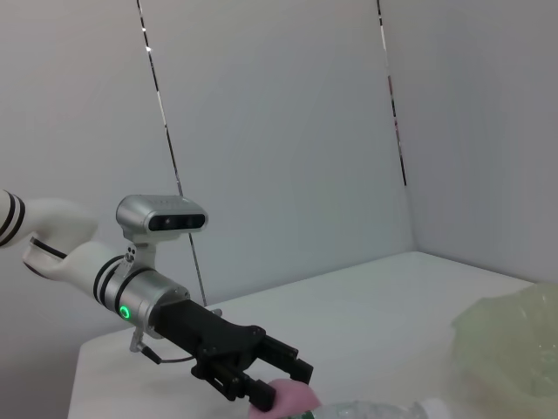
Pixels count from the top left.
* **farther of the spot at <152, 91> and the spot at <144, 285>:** the spot at <152, 91>
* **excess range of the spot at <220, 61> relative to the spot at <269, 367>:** 241 mm
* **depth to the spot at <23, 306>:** 816 mm
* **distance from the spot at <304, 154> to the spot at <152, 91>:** 272 mm
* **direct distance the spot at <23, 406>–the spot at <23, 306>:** 160 mm
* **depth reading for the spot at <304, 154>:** 914 mm
